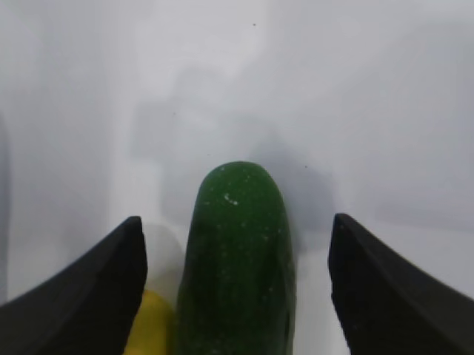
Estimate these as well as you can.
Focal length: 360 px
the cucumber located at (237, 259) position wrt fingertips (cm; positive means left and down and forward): [-0.1, 0.3, -0.6]
